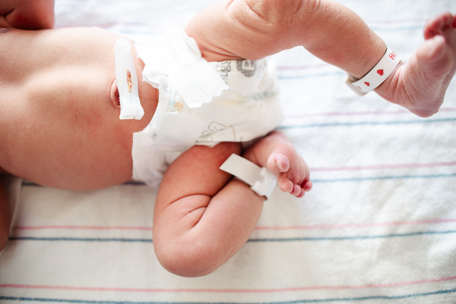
Q: distance between point (80, 149) and the white plastic umbilical clamp at (127, 81)?
A: 0.181 metres
B: 0.313 metres
C: 0.104 metres
D: 0.060 metres
D
Can you tell how far the white plastic umbilical clamp at (127, 81) is from the camera?
A: 0.112 metres
B: 0.030 metres
C: 0.216 metres
D: 0.058 metres
C
Which is nearest the camera out of point (80, 149) and point (341, 159)?
A: point (341, 159)
B: point (80, 149)
B
Please estimate how far point (341, 159) lies from point (427, 182).
A: 0.114 metres
B: 0.071 metres
C: 0.288 metres
D: 0.181 metres
B
